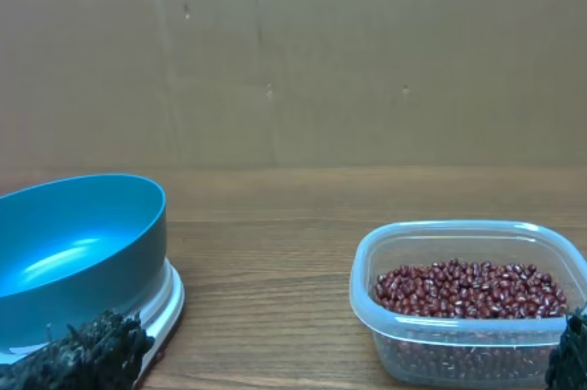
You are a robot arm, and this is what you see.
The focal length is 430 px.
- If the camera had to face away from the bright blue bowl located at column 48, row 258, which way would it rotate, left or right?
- right
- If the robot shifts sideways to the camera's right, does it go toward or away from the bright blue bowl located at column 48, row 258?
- away from
